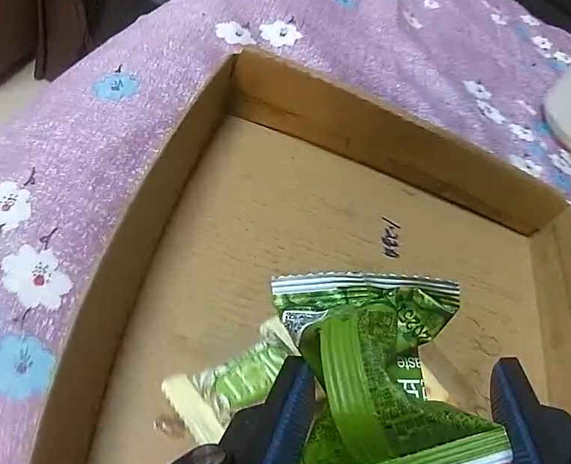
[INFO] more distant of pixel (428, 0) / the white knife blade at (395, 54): Not in the image
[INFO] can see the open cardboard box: 1
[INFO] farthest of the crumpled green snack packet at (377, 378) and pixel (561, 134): pixel (561, 134)
